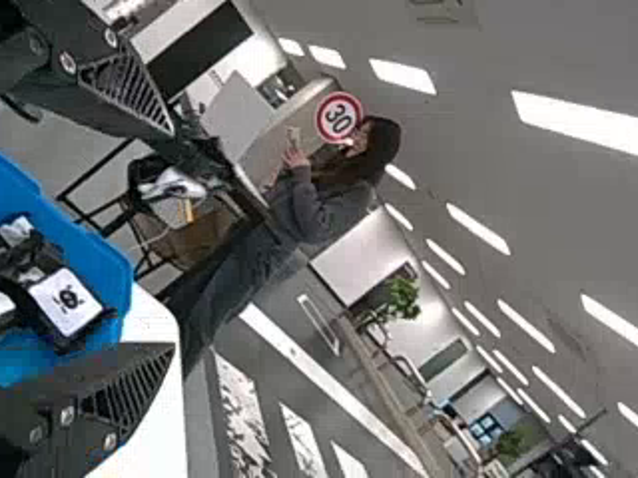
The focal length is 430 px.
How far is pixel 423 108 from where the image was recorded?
4280mm

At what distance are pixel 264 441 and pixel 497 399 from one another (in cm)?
679.3

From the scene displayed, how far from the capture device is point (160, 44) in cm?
624.9

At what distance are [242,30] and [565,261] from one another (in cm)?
551.1

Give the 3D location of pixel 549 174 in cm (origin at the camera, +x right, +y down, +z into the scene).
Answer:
(173.8, -49.1, 323.6)

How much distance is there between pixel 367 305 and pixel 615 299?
4976mm

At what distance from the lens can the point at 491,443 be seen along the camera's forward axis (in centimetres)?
768.6

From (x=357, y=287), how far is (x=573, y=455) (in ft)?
13.646

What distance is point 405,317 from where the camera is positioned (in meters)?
8.229

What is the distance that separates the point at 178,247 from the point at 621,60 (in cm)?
233.3

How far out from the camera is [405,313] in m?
8.237

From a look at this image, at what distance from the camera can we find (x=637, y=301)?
333.5cm

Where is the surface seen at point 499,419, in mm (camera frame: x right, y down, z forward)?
(3303, 3309, 7865)

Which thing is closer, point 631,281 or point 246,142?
point 246,142

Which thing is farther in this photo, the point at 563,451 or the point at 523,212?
the point at 563,451

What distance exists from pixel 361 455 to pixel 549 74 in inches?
141.97

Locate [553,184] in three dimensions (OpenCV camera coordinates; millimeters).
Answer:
(1799, -422, 3291)

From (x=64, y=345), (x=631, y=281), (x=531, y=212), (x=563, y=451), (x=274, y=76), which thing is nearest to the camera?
(x=64, y=345)

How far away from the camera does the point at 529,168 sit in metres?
3.413

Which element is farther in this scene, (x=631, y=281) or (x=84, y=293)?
(x=631, y=281)

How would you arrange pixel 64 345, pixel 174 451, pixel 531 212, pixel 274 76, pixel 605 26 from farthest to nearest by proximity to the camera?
pixel 274 76, pixel 531 212, pixel 605 26, pixel 174 451, pixel 64 345

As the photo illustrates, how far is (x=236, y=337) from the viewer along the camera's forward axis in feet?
11.214

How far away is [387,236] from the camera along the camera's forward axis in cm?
821.6
